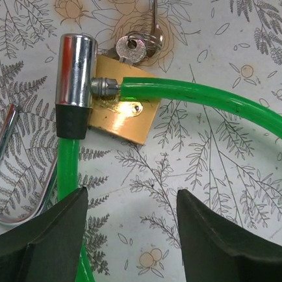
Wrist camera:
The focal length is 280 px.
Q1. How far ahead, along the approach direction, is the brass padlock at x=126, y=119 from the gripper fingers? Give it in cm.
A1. 5.1cm.

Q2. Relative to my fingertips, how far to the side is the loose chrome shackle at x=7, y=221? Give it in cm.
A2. That's 8.4cm to the left.

